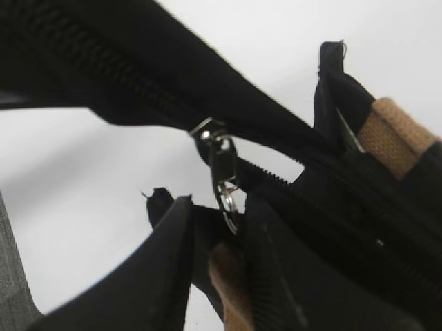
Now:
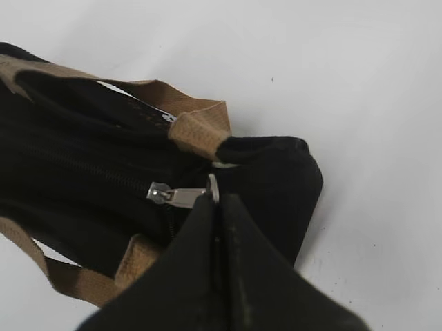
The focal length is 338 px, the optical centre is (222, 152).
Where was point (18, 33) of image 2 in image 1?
[233, 38]
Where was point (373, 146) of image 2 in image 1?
out of view
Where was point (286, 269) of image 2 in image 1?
on the gripper
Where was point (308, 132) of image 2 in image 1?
out of view
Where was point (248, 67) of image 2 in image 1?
out of view
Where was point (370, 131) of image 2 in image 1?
out of view
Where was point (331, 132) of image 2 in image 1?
out of view
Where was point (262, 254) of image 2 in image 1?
on the gripper
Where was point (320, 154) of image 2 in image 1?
out of view
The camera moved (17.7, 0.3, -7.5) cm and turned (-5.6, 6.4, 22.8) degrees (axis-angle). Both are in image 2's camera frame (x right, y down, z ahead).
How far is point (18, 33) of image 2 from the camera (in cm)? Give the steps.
Match in image 1: (233, 38)
Lens distortion: small
Corrected for the turn = (233, 38) rotated by (5.6, -6.4, -22.8) degrees = (142, 12)
Parallax in x = 142 - 18 = 124 px
Pixels from centre = 142 - 222 = -80 px
Depth = (focal length * move right - pixels from centre * move ahead) / parallax = (338 * 17.7 - (-80) * (-7.5)) / 124 = (5982.6 - 600) / 124 = 5382.6 / 124 = 43.4 cm
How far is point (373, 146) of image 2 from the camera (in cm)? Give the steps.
Match in image 1: out of view, so can't triangulate
Depth by eye ~ 30.6 cm
